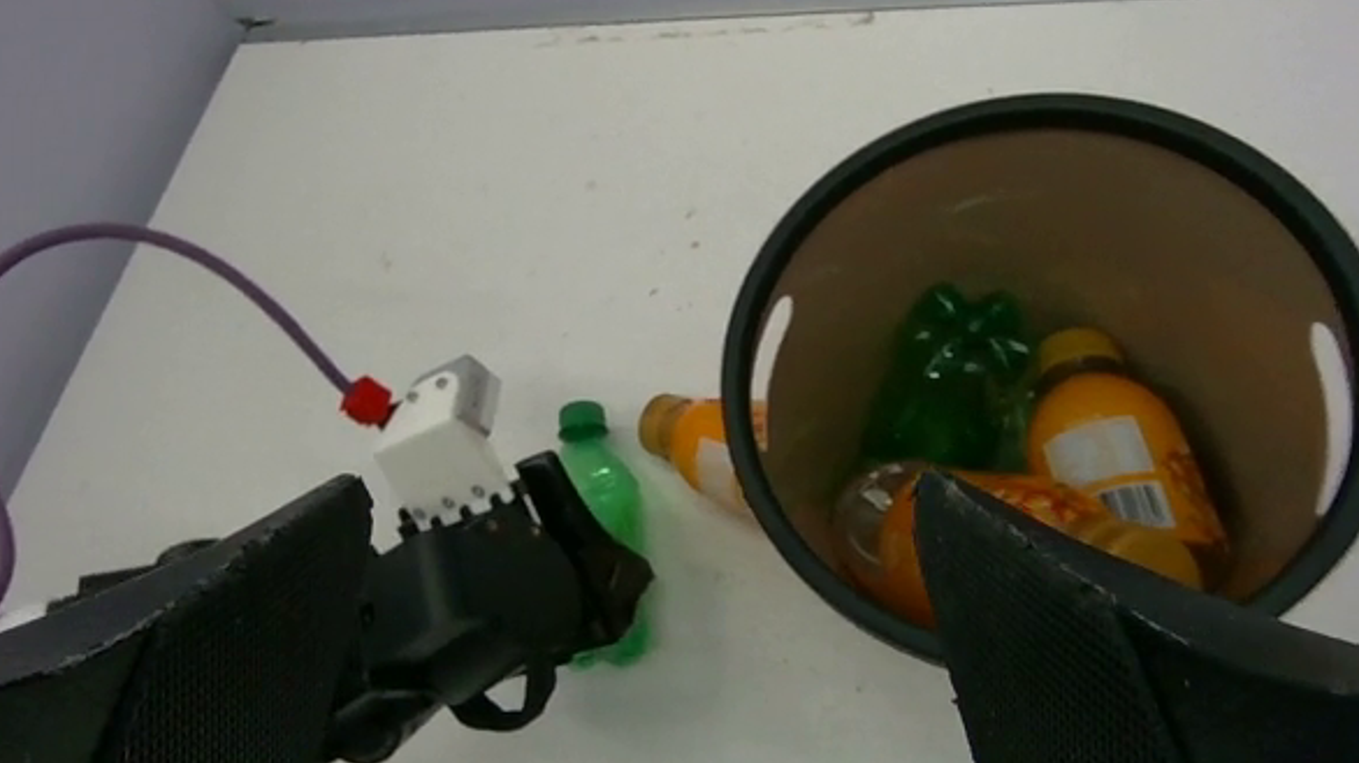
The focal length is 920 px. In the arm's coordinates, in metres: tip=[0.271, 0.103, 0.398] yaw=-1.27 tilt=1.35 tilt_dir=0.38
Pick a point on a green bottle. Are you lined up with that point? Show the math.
Green bottle: pixel (604, 481)
Spot straight below the gripper: (914, 699)
Offset right in the picture ≈ -0.161 m
Offset up in the picture ≈ 0.125 m
Picture right, in the arm's axes = (cos(yaw), sin(yaw)) = (cos(-1.27), sin(-1.27)) = (0.296, -0.955)
Picture up, in the arm's axes = (-sin(yaw), cos(yaw)) = (0.955, 0.296)
Move = offset right * picture right + offset up * picture up = -0.161 * (0.296, -0.955) + 0.125 * (0.955, 0.296) = (0.072, 0.191) m
New position = tip + move = (0.271, 0.103) + (0.072, 0.191) = (0.343, 0.294) m
Length of the move = sqrt(0.072^2 + 0.191^2) = 0.204 m
Lined up (within 0.02 m)? 0.204 >= 0.02, so no
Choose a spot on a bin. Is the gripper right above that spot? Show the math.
Bin: pixel (1135, 223)
Spot straight below the gripper: (914, 699)
Offset right in the picture ≈ 0.119 m
Offset up in the picture ≈ 0.142 m
Picture right, in the arm's axes = (cos(yaw), sin(yaw)) = (cos(-1.27), sin(-1.27)) = (0.296, -0.955)
Picture up, in the arm's axes = (-sin(yaw), cos(yaw)) = (0.955, 0.296)
Move = offset right * picture right + offset up * picture up = 0.119 * (0.296, -0.955) + 0.142 * (0.955, 0.296) = (0.171, -0.072) m
New position = tip + move = (0.271, 0.103) + (0.171, -0.072) = (0.442, 0.031) m
Length of the move = sqrt(0.171^2 + (-0.072)^2) = 0.186 m
Lined up (within 0.02 m)? 0.186 >= 0.02, so no
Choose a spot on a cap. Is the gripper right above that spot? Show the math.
Cap: pixel (1067, 346)
Spot straight below the gripper: (914, 699)
Offset right in the picture ≈ 0.096 m
Offset up in the picture ≈ 0.135 m
Picture right, in the arm's axes = (cos(yaw), sin(yaw)) = (cos(-1.27), sin(-1.27)) = (0.296, -0.955)
Picture up, in the arm's axes = (-sin(yaw), cos(yaw)) = (0.955, 0.296)
Move = offset right * picture right + offset up * picture up = 0.096 * (0.296, -0.955) + 0.135 * (0.955, 0.296) = (0.157, -0.052) m
New position = tip + move = (0.271, 0.103) + (0.157, -0.052) = (0.428, 0.051) m
Length of the move = sqrt(0.157^2 + (-0.052)^2) = 0.165 m
Lined up (within 0.02 m)? 0.165 >= 0.02, so no
